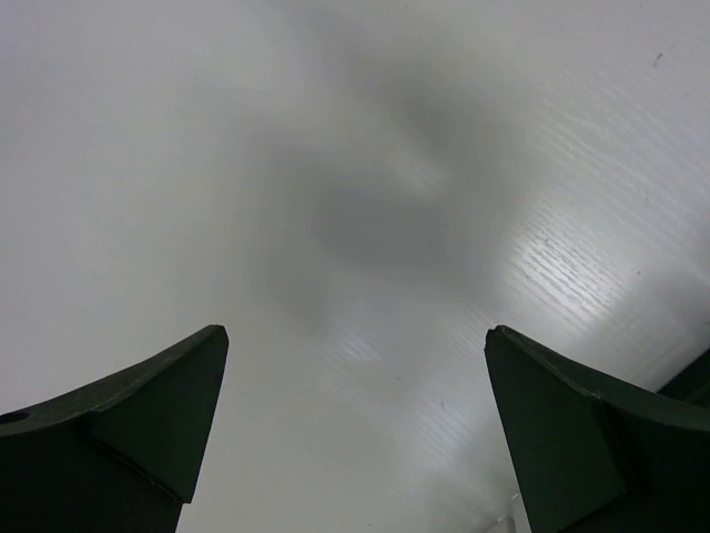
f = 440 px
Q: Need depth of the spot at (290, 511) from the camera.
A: 30.7 centimeters
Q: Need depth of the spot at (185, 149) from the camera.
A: 26.3 centimeters
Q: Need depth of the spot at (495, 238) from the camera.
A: 23.7 centimeters
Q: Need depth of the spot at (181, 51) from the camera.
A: 25.1 centimeters
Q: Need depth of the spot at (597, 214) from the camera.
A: 22.3 centimeters
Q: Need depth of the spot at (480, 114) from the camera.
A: 22.4 centimeters
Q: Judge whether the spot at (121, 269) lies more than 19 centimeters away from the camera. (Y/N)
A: Y
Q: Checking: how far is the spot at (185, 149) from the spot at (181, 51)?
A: 5.5 centimeters
